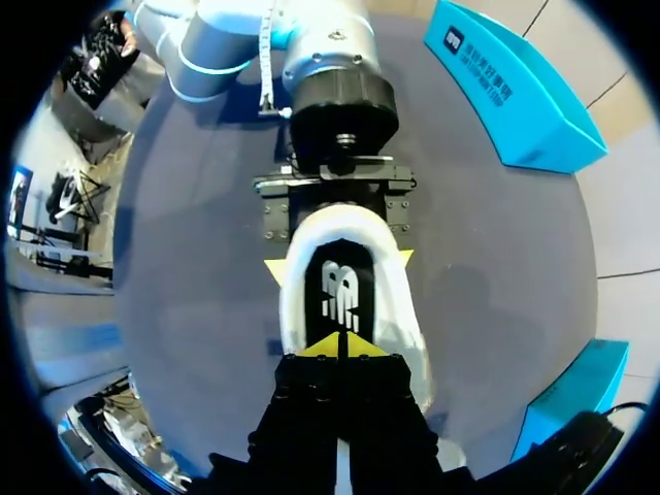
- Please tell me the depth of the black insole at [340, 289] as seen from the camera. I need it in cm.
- 17.4 cm
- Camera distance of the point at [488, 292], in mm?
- 221 mm
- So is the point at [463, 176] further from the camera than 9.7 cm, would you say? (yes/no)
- yes
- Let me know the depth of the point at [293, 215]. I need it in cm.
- 22.1 cm
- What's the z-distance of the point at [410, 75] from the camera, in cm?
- 26.3 cm
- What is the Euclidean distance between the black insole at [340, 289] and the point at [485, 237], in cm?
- 19.3 cm
